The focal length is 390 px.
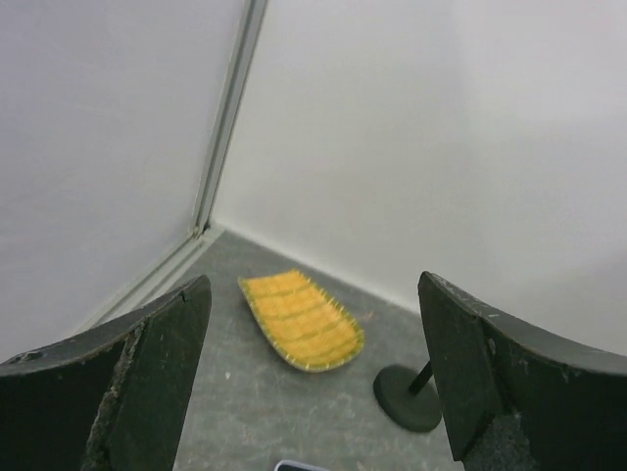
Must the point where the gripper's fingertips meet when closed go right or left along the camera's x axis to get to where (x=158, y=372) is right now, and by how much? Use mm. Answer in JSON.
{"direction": "left", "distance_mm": 41}

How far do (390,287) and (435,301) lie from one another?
2.315 feet

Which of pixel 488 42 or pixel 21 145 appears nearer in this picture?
pixel 21 145

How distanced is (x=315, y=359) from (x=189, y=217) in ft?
1.32

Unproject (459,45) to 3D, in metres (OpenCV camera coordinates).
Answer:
(0.228, -0.309, 0.615)

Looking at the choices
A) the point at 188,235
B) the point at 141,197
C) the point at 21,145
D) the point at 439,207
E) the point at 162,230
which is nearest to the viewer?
the point at 21,145

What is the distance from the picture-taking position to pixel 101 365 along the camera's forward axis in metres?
0.07

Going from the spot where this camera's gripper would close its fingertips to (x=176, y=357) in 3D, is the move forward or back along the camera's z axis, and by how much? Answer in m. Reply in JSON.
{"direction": "back", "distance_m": 0.035}

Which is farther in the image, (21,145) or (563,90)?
(563,90)

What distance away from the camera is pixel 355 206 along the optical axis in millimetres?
763

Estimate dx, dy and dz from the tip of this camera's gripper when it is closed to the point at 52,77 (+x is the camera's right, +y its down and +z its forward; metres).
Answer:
(-0.229, -0.157, 0.179)

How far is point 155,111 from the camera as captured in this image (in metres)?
0.51

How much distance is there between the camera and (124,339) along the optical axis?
0.283 feet

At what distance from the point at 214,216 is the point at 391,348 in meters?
0.46

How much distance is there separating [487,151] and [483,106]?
0.08 m

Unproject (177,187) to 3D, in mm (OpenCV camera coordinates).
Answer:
(-247, -86, 670)

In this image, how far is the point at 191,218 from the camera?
79.4 cm

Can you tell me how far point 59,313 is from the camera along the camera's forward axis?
1.561 ft

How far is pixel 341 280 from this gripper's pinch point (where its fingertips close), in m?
0.66

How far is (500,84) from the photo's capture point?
0.63 metres

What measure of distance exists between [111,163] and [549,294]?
0.80 m

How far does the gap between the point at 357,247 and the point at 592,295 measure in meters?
0.47

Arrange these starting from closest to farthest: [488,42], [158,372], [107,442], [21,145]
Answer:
1. [107,442]
2. [158,372]
3. [21,145]
4. [488,42]

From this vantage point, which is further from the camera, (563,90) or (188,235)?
(188,235)

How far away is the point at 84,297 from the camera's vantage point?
51.9cm

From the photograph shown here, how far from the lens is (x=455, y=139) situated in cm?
67.7

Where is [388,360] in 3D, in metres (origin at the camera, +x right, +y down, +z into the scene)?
(0.118, 0.210, 0.653)
